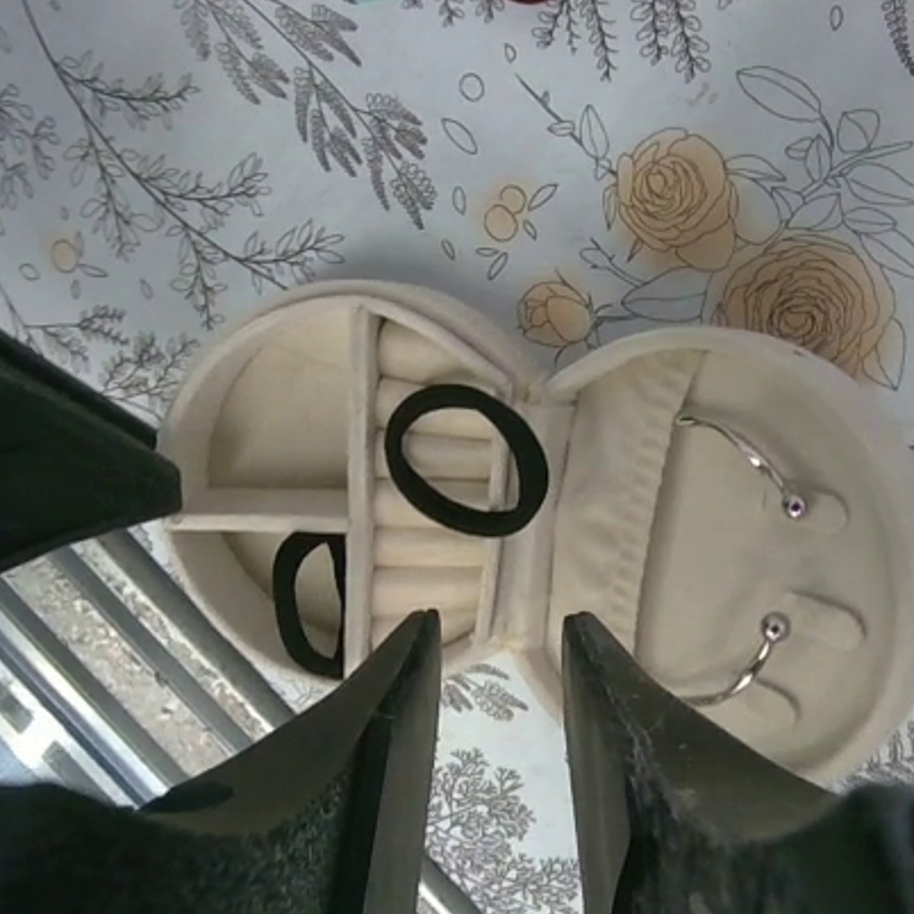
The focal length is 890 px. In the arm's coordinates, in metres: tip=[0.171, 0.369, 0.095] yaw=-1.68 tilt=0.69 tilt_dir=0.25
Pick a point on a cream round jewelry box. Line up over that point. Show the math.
Cream round jewelry box: at (671, 533)
Spot straight below the gripper: (568, 546)
Gap right in the picture ~ 0.023 m
Gap up in the picture ~ 0.007 m
Picture right, in the arm's axes = (cos(yaw), sin(yaw)) = (cos(-1.68), sin(-1.68)) = (-0.109, -0.994)
Picture up, in the arm's axes = (-sin(yaw), cos(yaw)) = (0.994, -0.109)
Move = gap right * picture right + gap up * picture up = 0.023 * (-0.109, -0.994) + 0.007 * (0.994, -0.109) = (0.004, -0.024) m
Goal = tip + move = (0.171, 0.369) + (0.004, -0.024) = (0.175, 0.345) m
Distance to move = sqrt(0.004**2 + (-0.024)**2) = 0.024 m
Already lined up (within 0.02 m)? 0.024 >= 0.02, so no
